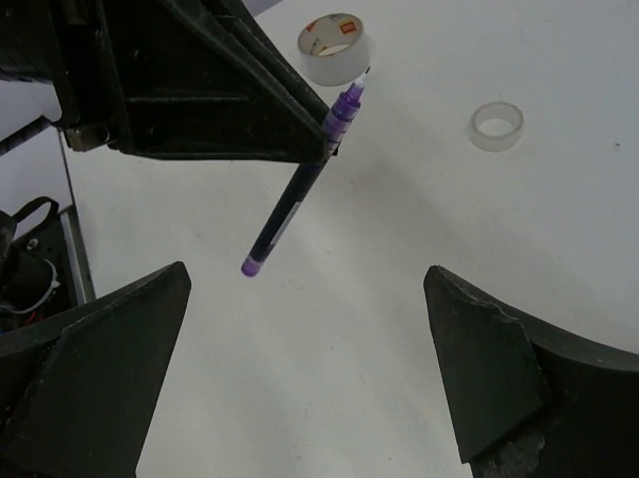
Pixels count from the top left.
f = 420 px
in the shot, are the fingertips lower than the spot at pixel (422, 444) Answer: no
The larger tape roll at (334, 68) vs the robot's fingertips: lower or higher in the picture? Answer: higher
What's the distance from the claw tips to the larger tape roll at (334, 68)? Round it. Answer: 16 inches
